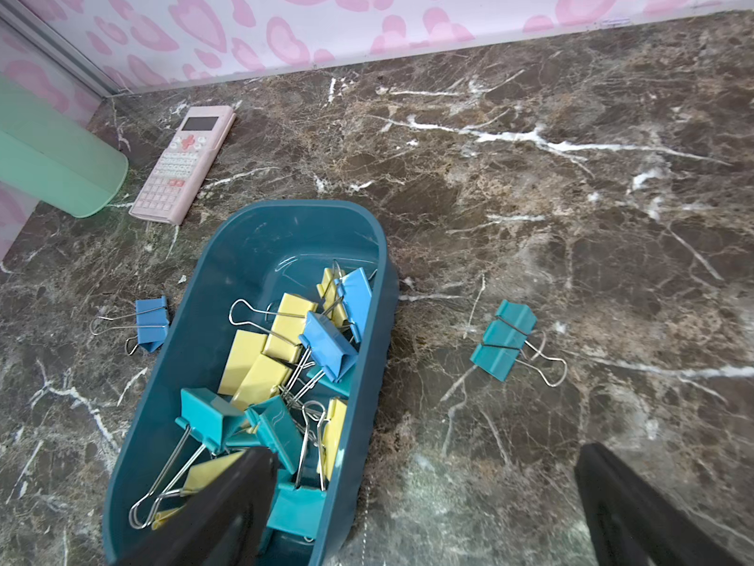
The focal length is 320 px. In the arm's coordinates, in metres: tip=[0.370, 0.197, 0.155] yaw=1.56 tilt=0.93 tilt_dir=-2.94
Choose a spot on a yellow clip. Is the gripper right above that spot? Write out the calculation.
Yellow clip: at (288, 327)
Where the gripper would land: (477, 453)
Error right in the picture ~ -0.150 m
Error up in the picture ~ 0.087 m
Picture right, in the arm's axes = (cos(yaw), sin(yaw)) = (cos(1.56), sin(1.56)) = (0.011, 1.000)
Picture up, in the arm's axes = (-sin(yaw), cos(yaw)) = (-1.000, 0.011)
Move = error right * picture right + error up * picture up = -0.150 * (0.011, 1.000) + 0.087 * (-1.000, 0.011) = (-0.089, -0.149) m
Target = tip + move = (0.370, 0.197) + (-0.089, -0.149) = (0.281, 0.048) m
Distance to move = sqrt((-0.089)**2 + (-0.149)**2) = 0.174 m
Lined up (within 0.02 m)? 0.174 >= 0.02, so no
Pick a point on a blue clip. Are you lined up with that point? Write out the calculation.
Blue clip: at (335, 356)
Where the gripper would land: (477, 453)
Error right in the picture ~ -0.095 m
Error up in the picture ~ 0.059 m
Picture right, in the arm's axes = (cos(yaw), sin(yaw)) = (cos(1.56), sin(1.56)) = (0.011, 1.000)
Picture up, in the arm's axes = (-sin(yaw), cos(yaw)) = (-1.000, 0.011)
Move = error right * picture right + error up * picture up = -0.095 * (0.011, 1.000) + 0.059 * (-1.000, 0.011) = (-0.060, -0.094) m
Target = tip + move = (0.370, 0.197) + (-0.060, -0.094) = (0.310, 0.103) m
Distance to move = sqrt((-0.060)**2 + (-0.094)**2) = 0.112 m
Lined up (within 0.02 m)? 0.112 >= 0.02, so no
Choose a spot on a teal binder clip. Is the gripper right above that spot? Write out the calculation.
Teal binder clip: at (215, 419)
Where the gripper would land: (477, 453)
Error right in the picture ~ -0.178 m
Error up in the picture ~ 0.018 m
Picture right, in the arm's axes = (cos(yaw), sin(yaw)) = (cos(1.56), sin(1.56)) = (0.011, 1.000)
Picture up, in the arm's axes = (-sin(yaw), cos(yaw)) = (-1.000, 0.011)
Move = error right * picture right + error up * picture up = -0.178 * (0.011, 1.000) + 0.018 * (-1.000, 0.011) = (-0.020, -0.178) m
Target = tip + move = (0.370, 0.197) + (-0.020, -0.178) = (0.350, 0.019) m
Distance to move = sqrt((-0.020)**2 + (-0.178)**2) = 0.179 m
Lined up (within 0.02 m)? 0.179 >= 0.02, so no
